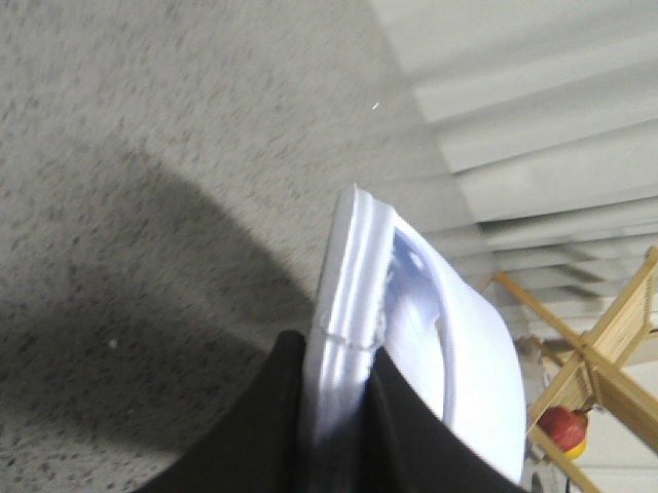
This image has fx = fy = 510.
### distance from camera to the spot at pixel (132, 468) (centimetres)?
About 17.6 cm.

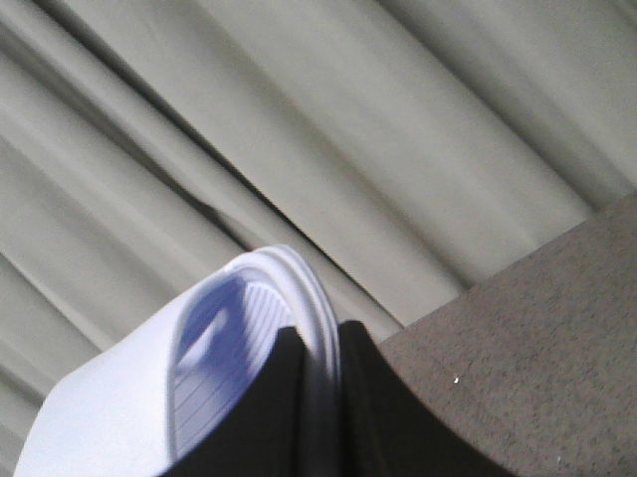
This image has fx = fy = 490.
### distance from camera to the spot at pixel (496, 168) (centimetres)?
About 51.9 cm.

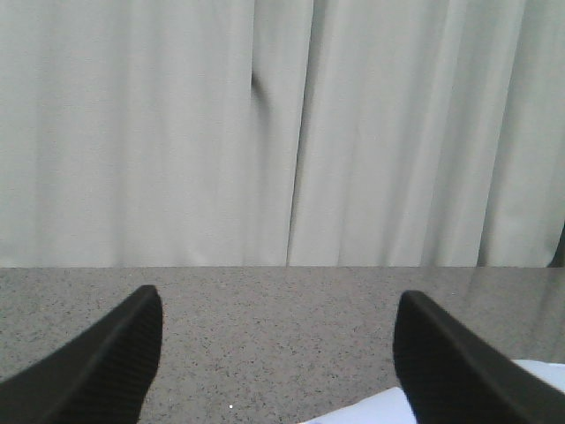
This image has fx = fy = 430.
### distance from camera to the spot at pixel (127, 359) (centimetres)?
About 8.7 cm.

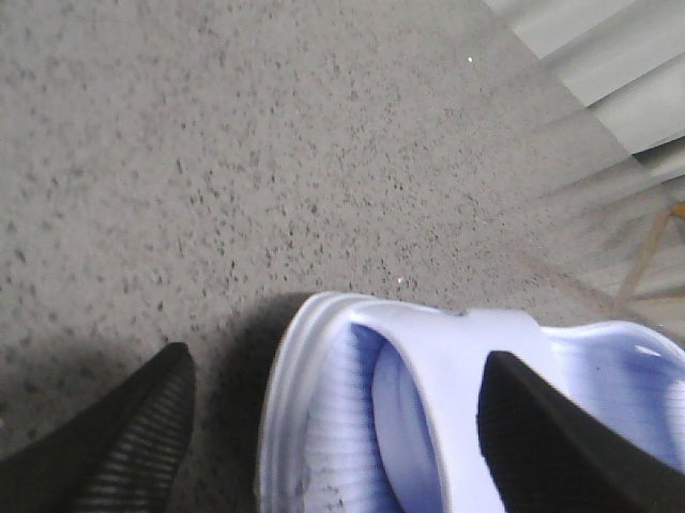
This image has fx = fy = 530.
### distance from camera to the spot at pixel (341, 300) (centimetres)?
About 17.4 cm.

